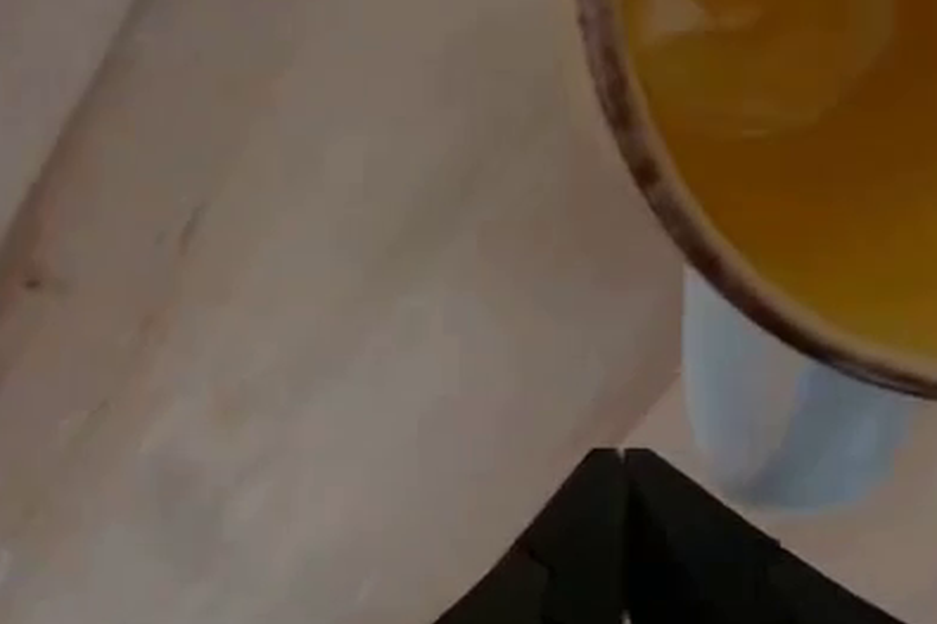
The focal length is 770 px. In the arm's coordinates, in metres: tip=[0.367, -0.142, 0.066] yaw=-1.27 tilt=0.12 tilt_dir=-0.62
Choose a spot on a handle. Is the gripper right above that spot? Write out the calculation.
Handle: at (791, 421)
Spot straight below the gripper: (569, 344)
Gap right in the image ~ 0.051 m
Gap up in the image ~ -0.017 m
Image right, in the arm's axes = (cos(yaw), sin(yaw)) = (cos(-1.27), sin(-1.27)) = (0.296, -0.955)
Image up, in the arm's axes = (-sin(yaw), cos(yaw)) = (0.955, 0.296)
Move = gap right * image right + gap up * image up = 0.051 * (0.296, -0.955) + (-0.017) * (0.955, 0.296) = (-0.001, -0.054) m
New position = tip + move = (0.367, -0.142) + (-0.001, -0.054) = (0.366, -0.196) m
Distance to move = sqrt((-0.001)**2 + (-0.054)**2) = 0.054 m
Lined up (within 0.02 m)? 0.054 >= 0.02, so no
